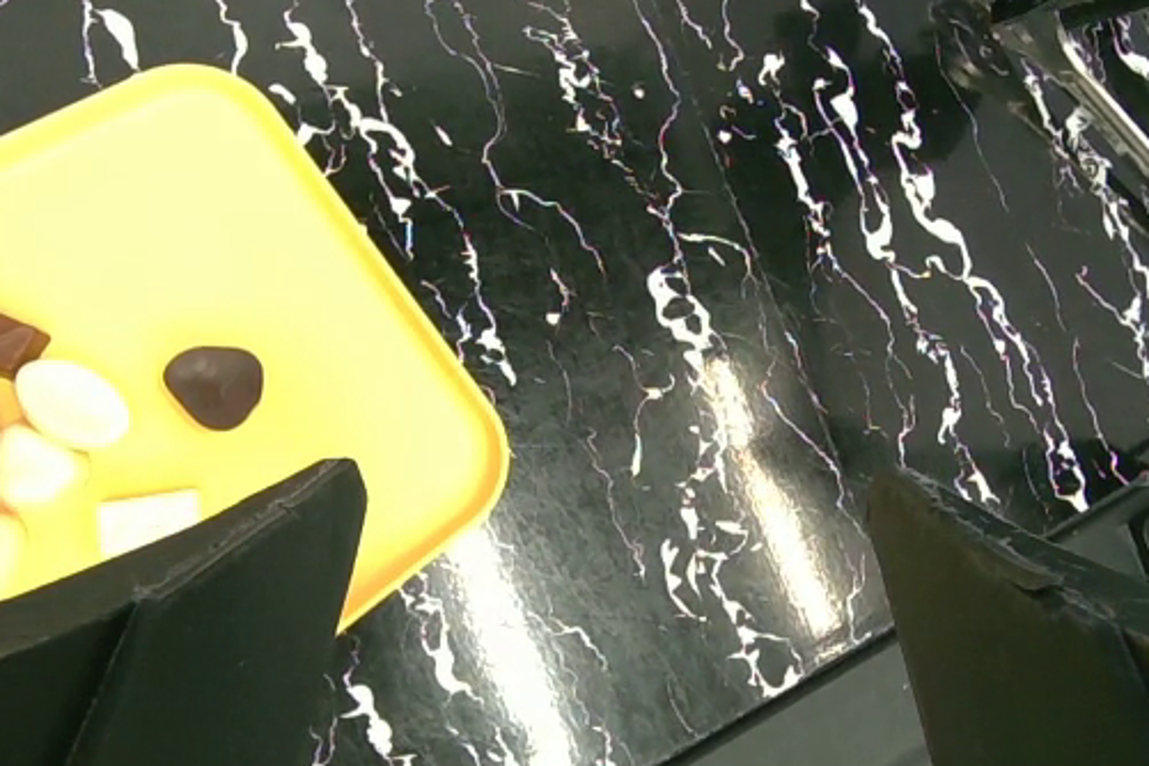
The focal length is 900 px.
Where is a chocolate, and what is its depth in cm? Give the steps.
Position in the image: (63, 411)
Opposite edges: (52, 436), (91, 371)
Apparent size = sqrt((91 - 52)^2 + (436 - 371)^2) = 76 px
Real size: about 2.6 cm
Distance from the camera = focal length * real size / apparent size = 900 * 2.6 / 76 = 30.8 cm
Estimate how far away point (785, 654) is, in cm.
41.3
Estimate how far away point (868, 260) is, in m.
0.473
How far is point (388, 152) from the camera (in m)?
0.391
